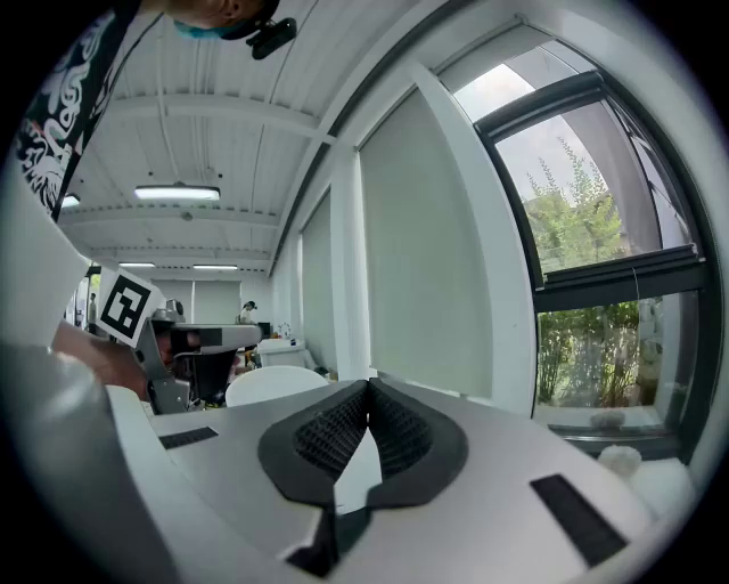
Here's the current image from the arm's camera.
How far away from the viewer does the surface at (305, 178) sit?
~1.88m
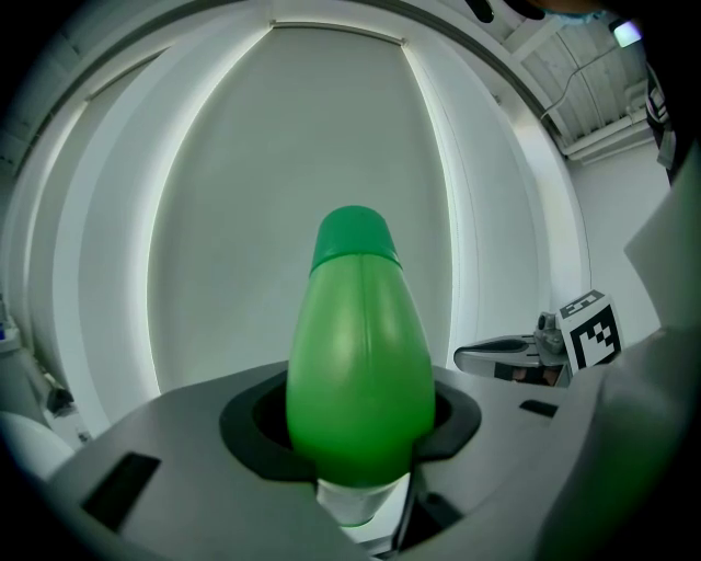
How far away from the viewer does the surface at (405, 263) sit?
~0.37m
